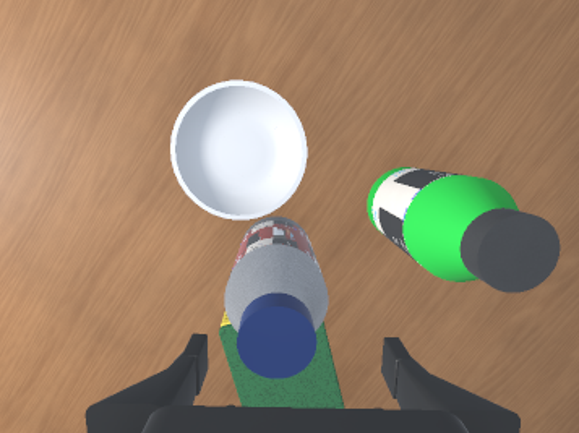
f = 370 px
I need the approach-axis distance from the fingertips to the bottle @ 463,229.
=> 18 mm.
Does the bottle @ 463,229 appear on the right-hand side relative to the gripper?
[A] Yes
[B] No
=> [A]
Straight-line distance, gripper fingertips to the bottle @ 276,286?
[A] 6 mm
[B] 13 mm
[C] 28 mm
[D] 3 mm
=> [C]
